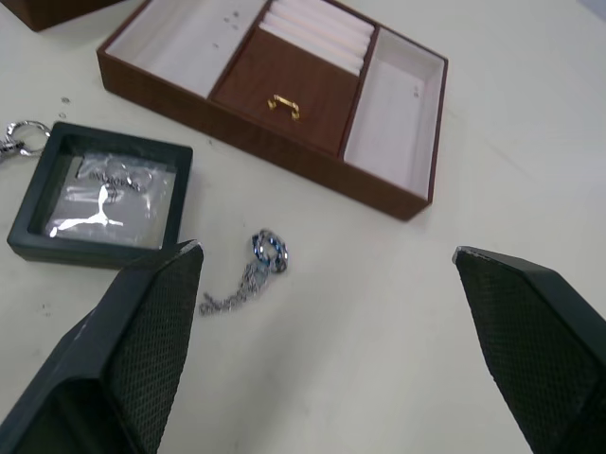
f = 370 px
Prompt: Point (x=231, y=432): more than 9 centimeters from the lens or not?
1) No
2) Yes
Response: 2

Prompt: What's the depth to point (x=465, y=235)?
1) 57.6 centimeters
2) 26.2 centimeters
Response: 2

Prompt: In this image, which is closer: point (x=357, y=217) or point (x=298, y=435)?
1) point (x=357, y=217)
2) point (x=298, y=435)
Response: 2

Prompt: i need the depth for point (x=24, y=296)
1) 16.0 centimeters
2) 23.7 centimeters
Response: 1

